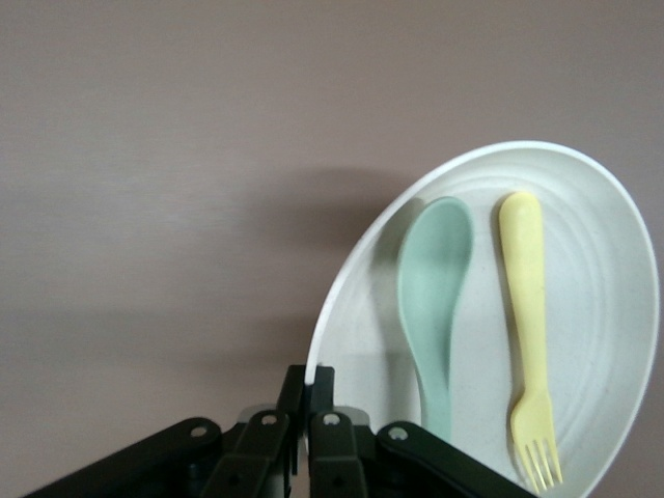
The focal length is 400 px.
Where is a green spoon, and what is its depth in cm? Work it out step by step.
Position in the image: (437, 248)
Endpoints: (419, 393), (441, 198)
Size in the image = √((441 − 419)² + (393 − 198)²) = 196 px
Real size ≈ 8.7 cm
Depth = focal length × real size ÷ size in the image = 400 × 8.7 ÷ 196 = 17.8 cm
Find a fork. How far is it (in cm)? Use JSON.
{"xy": [520, 217], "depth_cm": 18.8}
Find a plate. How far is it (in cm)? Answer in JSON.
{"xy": [603, 289], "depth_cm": 21.4}
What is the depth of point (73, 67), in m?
0.24
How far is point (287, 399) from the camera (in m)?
0.14
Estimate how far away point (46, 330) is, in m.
0.25
